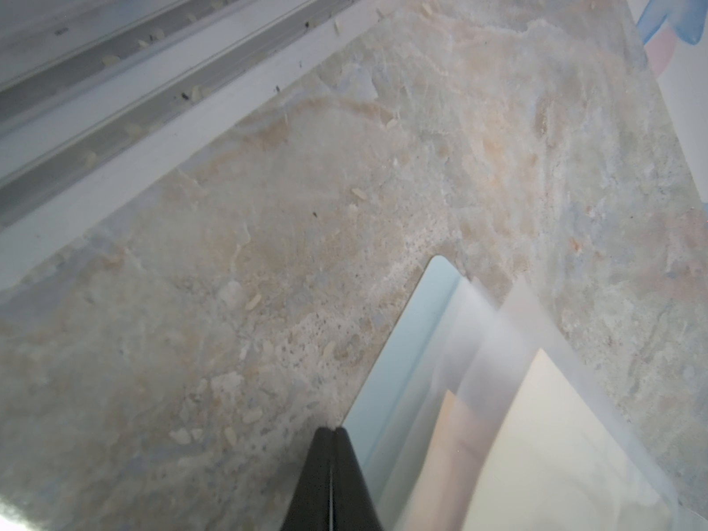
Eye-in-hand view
the spot at (x=109, y=508) vs the spot at (x=340, y=97) closest	the spot at (x=109, y=508)
d_depth(the spot at (x=629, y=98), the desk located at (x=235, y=231))	152 mm
distance from camera to the spot at (x=509, y=159)	161 mm
range to the spot at (x=155, y=206)	79 mm
